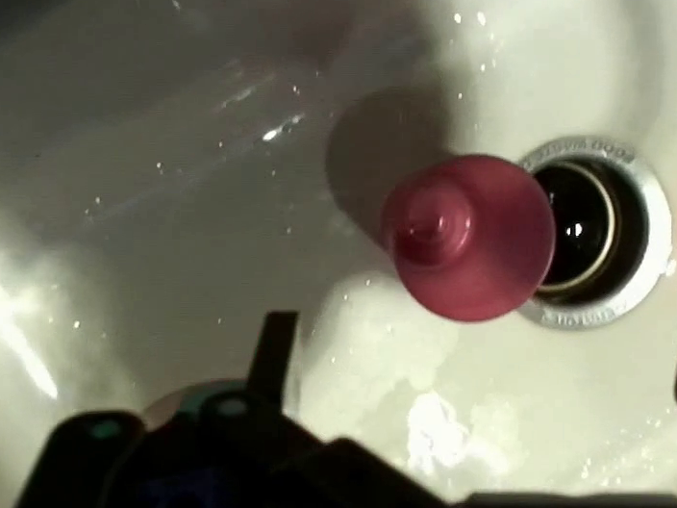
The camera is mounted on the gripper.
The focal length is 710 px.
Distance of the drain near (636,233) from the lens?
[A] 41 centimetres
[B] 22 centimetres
[A] 41 centimetres
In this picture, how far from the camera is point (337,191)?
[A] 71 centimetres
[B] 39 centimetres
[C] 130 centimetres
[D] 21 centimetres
[B] 39 centimetres
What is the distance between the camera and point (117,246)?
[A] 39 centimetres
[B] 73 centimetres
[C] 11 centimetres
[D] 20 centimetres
[A] 39 centimetres
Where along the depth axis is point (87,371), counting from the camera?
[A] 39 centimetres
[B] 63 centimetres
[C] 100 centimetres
[A] 39 centimetres
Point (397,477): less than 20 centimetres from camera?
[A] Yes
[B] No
[A] Yes
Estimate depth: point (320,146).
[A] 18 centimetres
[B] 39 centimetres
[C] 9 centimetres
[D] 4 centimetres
[B] 39 centimetres
